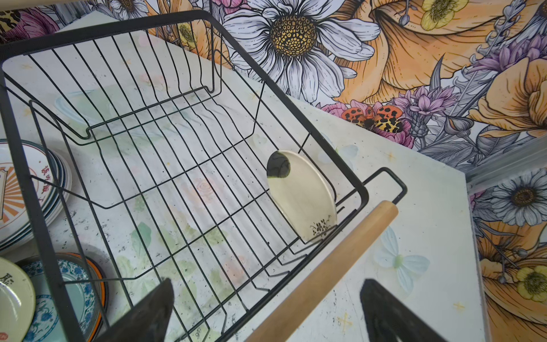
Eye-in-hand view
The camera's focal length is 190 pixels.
is the spot at pixel (128, 242) behind the spot at pixel (255, 31) depth-wise
Answer yes or no. -> No
What's the camera depth reading for the spot at pixel (381, 135)? (Unit: centimeters) A rough figure will do. Spell it out. -> Fifty-three centimetres
Which one is closer to the lens, the spot at pixel (133, 240) or the spot at pixel (335, 146), in this image? -> The spot at pixel (133, 240)
What's the distance from my viewpoint to the spot at pixel (365, 297)? (Unit: centimeters) A rough figure will do. Spell it out. -> Nine centimetres
depth of the spot at pixel (386, 252)
(Unit: centimeters) A rough figure will do. Spell it out. -> Thirty-seven centimetres
dist the spot at pixel (365, 297) to the spot at pixel (386, 252)? (Unit: centimeters) A rough figure will do. Spell it out. -> Thirty-five centimetres
